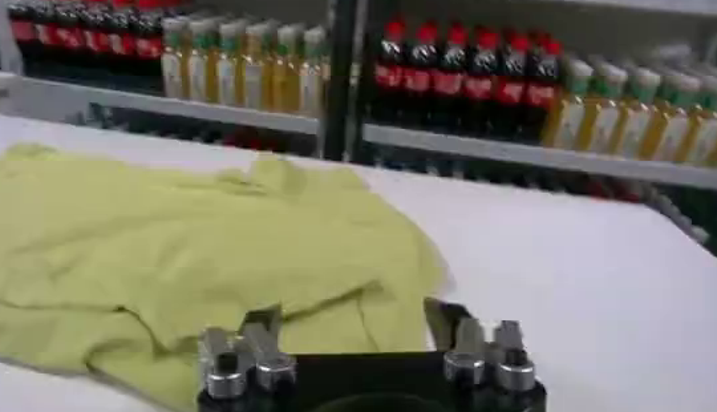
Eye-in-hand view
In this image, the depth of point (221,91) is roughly 113.1 cm.
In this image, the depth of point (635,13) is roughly 123.4 cm.
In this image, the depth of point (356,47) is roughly 96.3 cm.
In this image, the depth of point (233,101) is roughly 113.3 cm.
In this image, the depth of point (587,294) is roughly 38.6 cm.
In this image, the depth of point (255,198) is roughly 48.1 cm.
